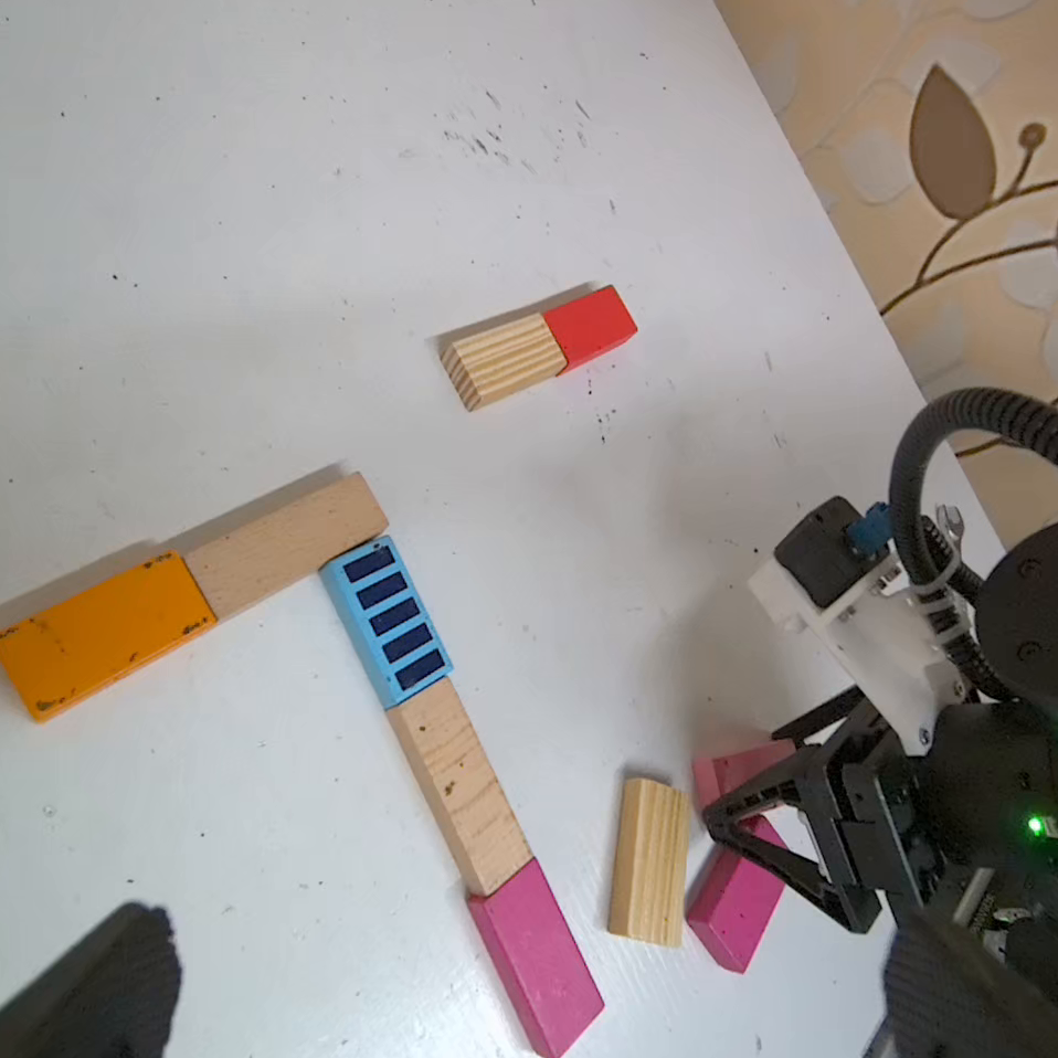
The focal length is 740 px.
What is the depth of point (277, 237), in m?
0.327
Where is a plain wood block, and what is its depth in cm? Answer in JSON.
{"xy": [432, 723], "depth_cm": 28.2}
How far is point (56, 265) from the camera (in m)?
0.275
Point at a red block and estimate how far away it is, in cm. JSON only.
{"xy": [593, 323], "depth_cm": 39.8}
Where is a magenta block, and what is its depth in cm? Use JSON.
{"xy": [535, 953], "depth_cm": 27.7}
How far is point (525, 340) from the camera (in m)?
0.367
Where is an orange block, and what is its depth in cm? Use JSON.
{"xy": [115, 626], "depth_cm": 23.6}
